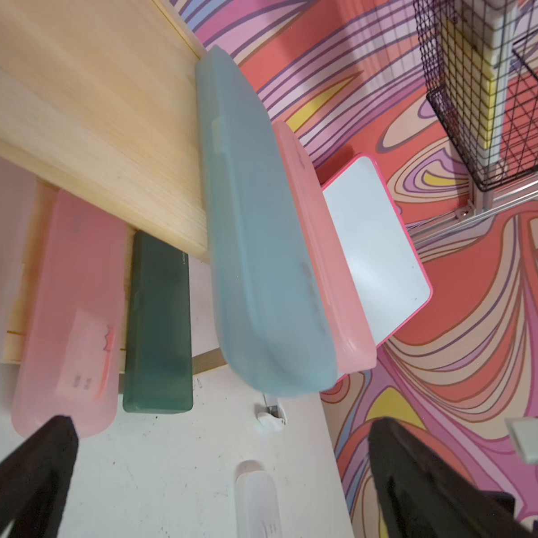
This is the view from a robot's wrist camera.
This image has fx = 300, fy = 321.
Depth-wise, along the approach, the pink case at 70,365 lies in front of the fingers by 11.6 cm.
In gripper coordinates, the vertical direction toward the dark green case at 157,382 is down.
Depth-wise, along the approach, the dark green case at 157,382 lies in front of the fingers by 14.8 cm.
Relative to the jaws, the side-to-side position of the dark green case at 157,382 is 6.7 cm left.
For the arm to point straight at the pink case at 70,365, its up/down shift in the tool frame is 8.5 cm down.
